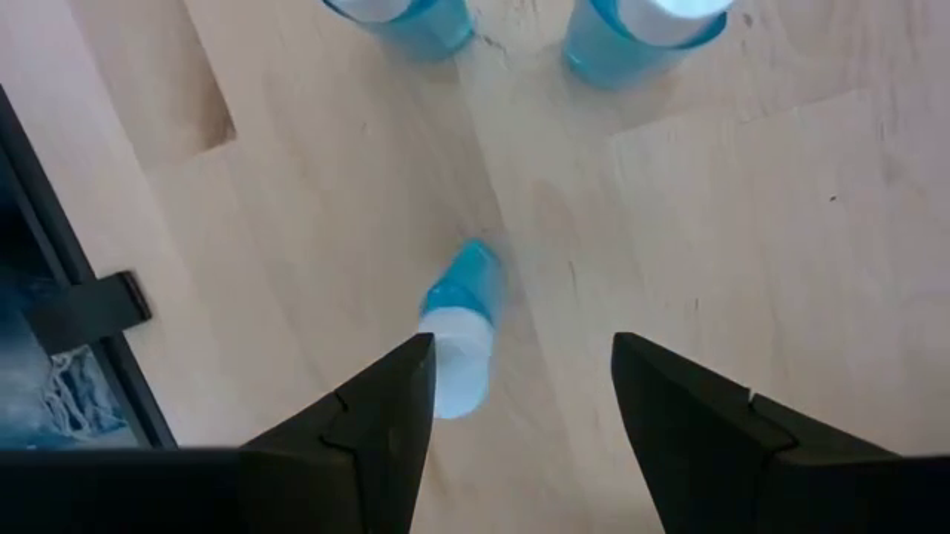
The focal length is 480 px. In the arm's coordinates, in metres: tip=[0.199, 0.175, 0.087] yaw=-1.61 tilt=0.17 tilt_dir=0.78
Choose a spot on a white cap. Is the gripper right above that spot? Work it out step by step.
White cap: pixel (664, 22)
Going straight down, the gripper lands at: (530, 256)
Offset right in the picture: about 0.027 m
Offset up in the picture: about 0.069 m
Picture right, in the arm's axes = (cos(yaw), sin(yaw)) = (cos(-1.61), sin(-1.61)) = (-0.039, -0.999)
Picture up, in the arm's axes = (-sin(yaw), cos(yaw)) = (0.999, -0.039)
Move = offset right * picture right + offset up * picture up = 0.027 * (-0.039, -0.999) + 0.069 * (0.999, -0.039) = (0.068, -0.030) m
Target = tip + move = (0.199, 0.175) + (0.068, -0.030) = (0.267, 0.145) m
Length of the move = sqrt(0.068^2 + (-0.030)^2) = 0.074 m
Lined up (within 0.02 m)? 0.074 >= 0.02, so no
